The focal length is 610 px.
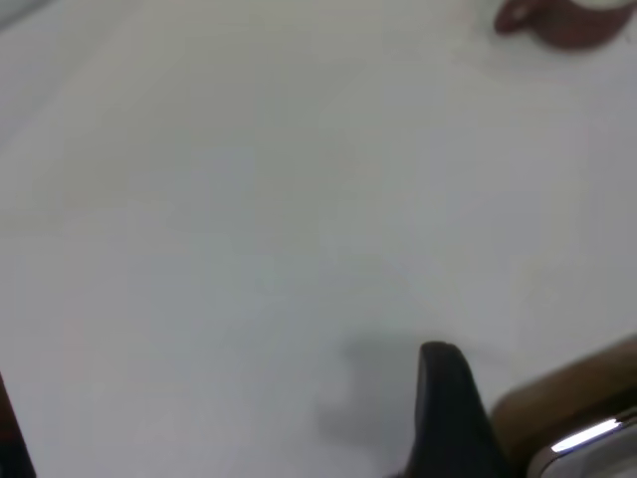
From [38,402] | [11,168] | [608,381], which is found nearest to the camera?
[608,381]

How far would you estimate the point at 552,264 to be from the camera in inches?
22.06

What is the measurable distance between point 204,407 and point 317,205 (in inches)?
8.79

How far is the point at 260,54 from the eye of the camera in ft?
2.08

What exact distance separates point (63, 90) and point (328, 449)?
463 millimetres

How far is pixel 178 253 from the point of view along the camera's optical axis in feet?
2.02

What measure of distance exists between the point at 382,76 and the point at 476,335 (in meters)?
0.27

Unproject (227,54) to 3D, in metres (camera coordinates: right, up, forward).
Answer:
(-0.102, 0.200, 0.637)

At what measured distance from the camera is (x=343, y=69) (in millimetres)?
617

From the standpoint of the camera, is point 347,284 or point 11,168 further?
point 11,168

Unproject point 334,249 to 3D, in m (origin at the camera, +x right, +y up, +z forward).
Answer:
(0.009, -0.003, 0.592)

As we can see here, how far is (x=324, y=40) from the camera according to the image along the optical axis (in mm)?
625

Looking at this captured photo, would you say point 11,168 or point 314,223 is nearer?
point 314,223

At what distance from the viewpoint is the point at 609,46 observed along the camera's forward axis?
581mm

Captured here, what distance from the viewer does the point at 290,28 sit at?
0.63 meters

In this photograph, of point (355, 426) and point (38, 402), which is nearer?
point (355, 426)

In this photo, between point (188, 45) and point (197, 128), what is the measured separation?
92 millimetres

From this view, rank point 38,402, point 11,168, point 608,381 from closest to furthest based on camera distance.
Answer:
point 608,381 < point 38,402 < point 11,168

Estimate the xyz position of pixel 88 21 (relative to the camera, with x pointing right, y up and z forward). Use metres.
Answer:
(-0.255, 0.243, 0.663)

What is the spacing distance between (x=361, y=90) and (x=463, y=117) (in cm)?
10.4

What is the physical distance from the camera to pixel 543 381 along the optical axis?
1.792ft

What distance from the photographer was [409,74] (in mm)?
606

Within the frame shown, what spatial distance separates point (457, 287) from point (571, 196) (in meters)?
0.13
